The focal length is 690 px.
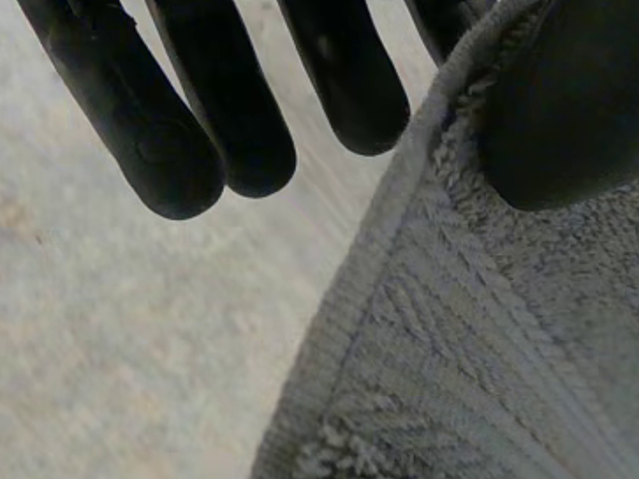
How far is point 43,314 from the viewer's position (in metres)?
0.65

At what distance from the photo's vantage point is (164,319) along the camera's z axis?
67.3cm

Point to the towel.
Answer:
[602, 374]

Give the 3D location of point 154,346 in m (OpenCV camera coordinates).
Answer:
(-0.154, 0.099, 0.668)

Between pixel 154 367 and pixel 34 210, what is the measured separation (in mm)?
182

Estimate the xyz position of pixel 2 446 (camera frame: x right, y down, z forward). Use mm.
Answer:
(-275, 180, 632)

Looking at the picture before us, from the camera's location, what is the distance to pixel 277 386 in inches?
27.14

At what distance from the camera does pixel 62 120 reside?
67.1 centimetres

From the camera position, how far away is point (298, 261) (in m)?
0.71

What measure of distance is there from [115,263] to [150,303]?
50 millimetres

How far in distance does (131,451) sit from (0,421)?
11.4 centimetres

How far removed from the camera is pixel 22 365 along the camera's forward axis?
642mm

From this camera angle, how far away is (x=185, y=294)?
0.68 m

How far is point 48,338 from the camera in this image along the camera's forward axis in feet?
2.13

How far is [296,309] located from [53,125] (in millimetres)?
291
